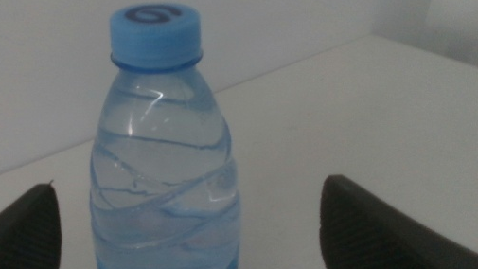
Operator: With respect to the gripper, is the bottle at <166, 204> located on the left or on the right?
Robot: left
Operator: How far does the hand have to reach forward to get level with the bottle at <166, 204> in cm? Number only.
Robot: 15.3
